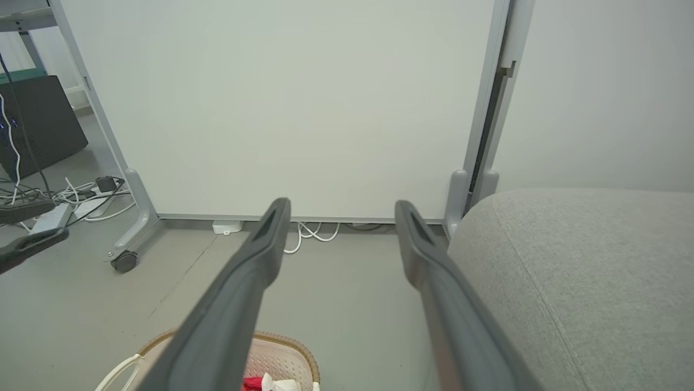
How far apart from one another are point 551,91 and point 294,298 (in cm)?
76.8

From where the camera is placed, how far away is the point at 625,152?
0.62m

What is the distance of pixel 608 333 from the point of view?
0.655ft

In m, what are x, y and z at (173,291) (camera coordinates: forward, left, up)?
(0.684, 0.457, -0.260)

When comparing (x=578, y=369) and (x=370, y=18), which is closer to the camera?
(x=578, y=369)

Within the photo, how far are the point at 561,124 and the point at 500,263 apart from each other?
19.76 inches

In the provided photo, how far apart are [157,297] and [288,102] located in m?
0.60

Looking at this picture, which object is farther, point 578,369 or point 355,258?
point 355,258

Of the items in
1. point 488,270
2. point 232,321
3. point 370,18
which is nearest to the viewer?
point 232,321

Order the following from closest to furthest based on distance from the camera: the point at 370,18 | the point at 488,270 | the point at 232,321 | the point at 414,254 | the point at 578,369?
the point at 232,321 < the point at 414,254 < the point at 578,369 < the point at 488,270 < the point at 370,18

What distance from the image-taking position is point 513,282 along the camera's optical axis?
11.15 inches

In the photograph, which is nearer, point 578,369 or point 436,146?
point 578,369

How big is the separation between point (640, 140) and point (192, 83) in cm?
109.5

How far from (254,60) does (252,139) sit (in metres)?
0.20

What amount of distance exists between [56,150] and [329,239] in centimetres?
190.5

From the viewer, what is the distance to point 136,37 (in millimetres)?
587

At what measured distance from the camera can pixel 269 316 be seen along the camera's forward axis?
0.62 m

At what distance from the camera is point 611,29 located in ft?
1.63

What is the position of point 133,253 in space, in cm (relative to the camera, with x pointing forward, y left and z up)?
(75.5, 62.6, -17.8)

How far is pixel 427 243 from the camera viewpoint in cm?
8.2

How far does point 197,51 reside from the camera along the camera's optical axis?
1.951 feet

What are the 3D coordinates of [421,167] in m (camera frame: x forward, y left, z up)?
(0.701, -0.198, 0.068)

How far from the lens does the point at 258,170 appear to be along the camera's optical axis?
0.74 metres
